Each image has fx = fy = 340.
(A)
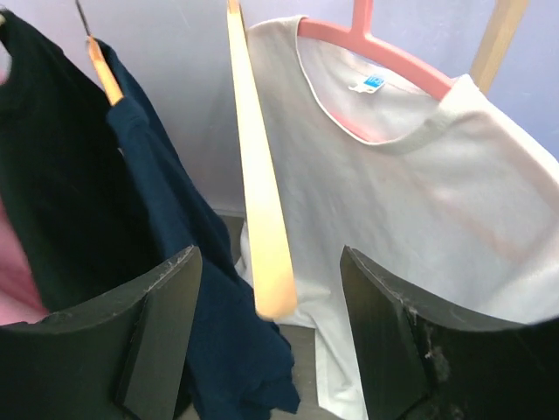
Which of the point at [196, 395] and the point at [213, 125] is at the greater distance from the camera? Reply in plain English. Of the point at [196, 395] and the point at [213, 125], the one farther from the camera is the point at [213, 125].
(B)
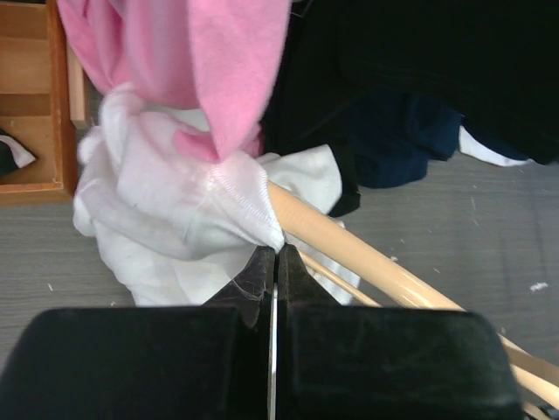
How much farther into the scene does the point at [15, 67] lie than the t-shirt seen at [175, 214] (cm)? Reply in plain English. Taking the t-shirt seen at [175, 214] as the reference, the point at [15, 67] is farther away by 18.9 centimeters.
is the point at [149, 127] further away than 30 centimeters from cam no
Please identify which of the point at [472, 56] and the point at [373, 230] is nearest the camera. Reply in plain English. The nearer to the camera, of the point at [472, 56] and the point at [373, 230], is the point at [472, 56].
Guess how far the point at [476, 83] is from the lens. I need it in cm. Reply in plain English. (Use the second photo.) Measured from the camera, the point at [476, 83] is 19.1 centimeters away.
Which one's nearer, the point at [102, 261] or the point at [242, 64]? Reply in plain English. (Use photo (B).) Checking the point at [102, 261] against the point at [242, 64], the one with less depth is the point at [242, 64].
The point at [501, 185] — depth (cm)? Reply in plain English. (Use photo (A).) Looking through the camera, the point at [501, 185] is about 23.3 centimeters away.
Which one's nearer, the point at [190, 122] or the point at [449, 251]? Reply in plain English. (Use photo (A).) Comparing the point at [190, 122] and the point at [449, 251], the smaller distance from the camera belongs to the point at [449, 251].
